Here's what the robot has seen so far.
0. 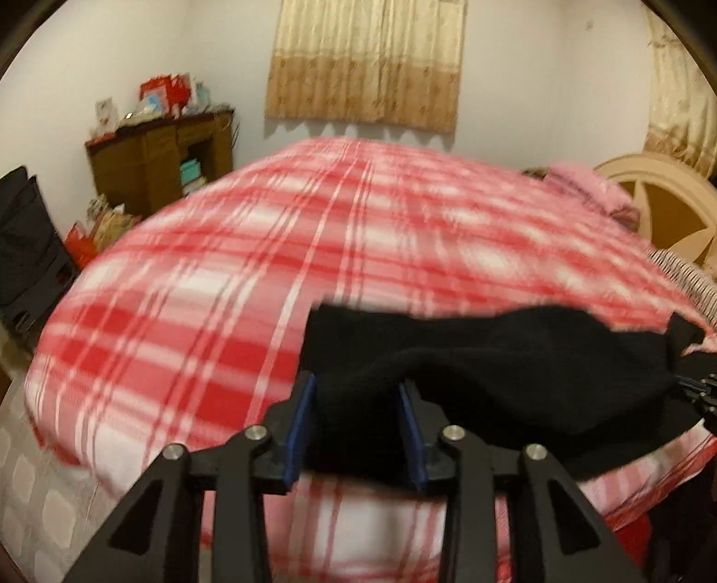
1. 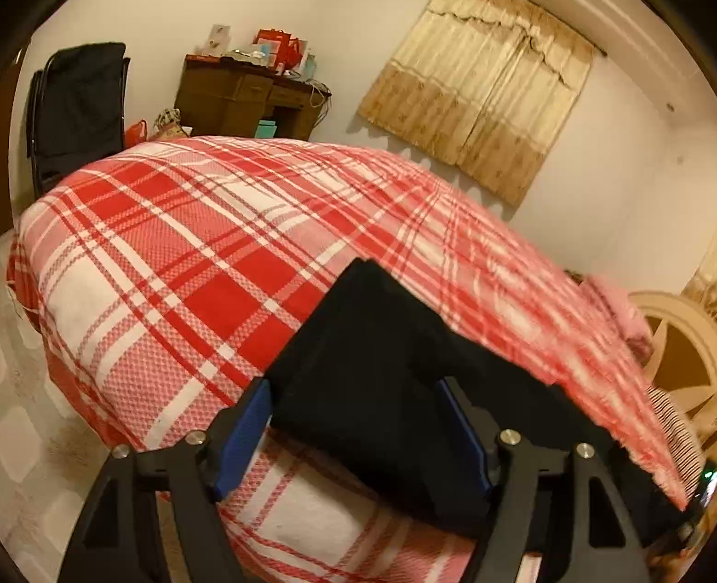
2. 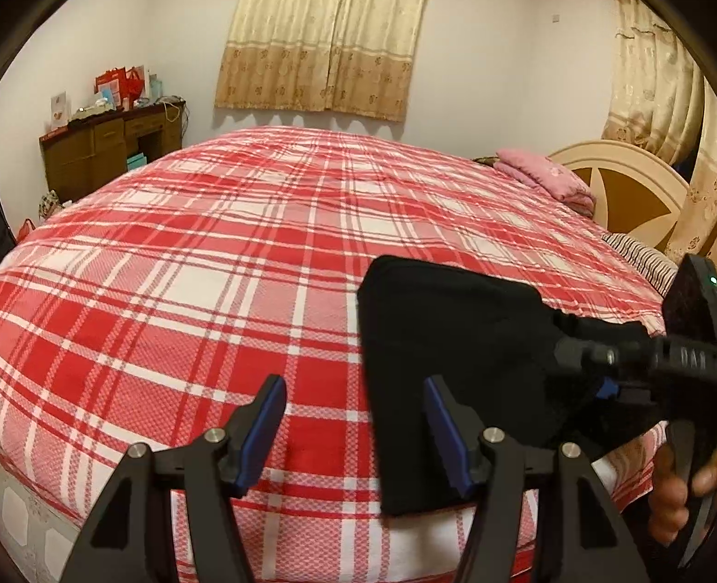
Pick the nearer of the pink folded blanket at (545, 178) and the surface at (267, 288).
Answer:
the surface at (267, 288)
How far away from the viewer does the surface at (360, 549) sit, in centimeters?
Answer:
9.6 cm
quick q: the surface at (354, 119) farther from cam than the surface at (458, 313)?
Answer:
yes
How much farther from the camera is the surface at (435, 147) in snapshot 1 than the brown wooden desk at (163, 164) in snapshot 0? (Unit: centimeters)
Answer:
73.1 cm
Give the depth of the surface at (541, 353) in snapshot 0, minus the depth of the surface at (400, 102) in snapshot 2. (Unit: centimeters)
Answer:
-167.2 cm
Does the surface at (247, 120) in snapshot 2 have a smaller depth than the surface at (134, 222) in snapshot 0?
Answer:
no
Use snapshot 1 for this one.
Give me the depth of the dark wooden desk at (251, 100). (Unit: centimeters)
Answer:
134.5 cm
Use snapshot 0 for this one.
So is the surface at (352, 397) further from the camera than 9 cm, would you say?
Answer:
yes
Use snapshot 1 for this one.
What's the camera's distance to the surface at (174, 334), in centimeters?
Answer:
11.5 cm
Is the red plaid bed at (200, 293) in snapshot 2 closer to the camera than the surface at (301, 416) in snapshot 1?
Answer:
no
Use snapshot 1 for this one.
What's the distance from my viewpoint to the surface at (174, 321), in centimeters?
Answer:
11.8 cm
